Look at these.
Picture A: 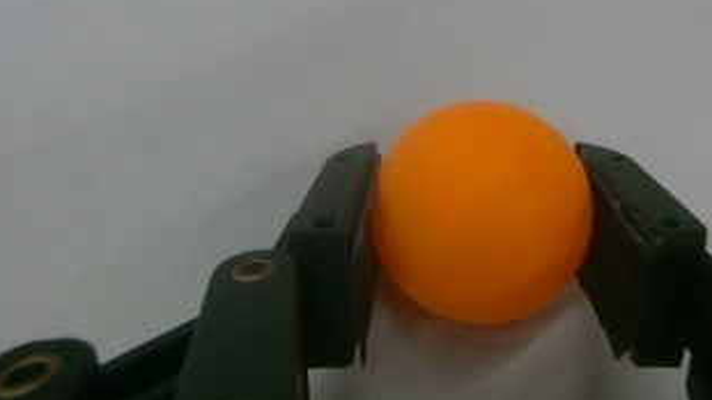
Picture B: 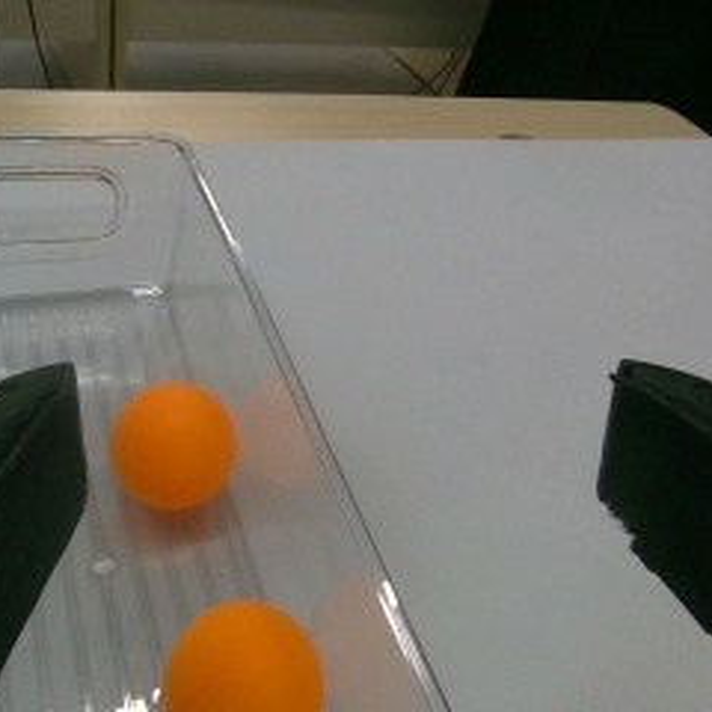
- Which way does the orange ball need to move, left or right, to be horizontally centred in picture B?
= right
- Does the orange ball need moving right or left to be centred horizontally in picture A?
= left
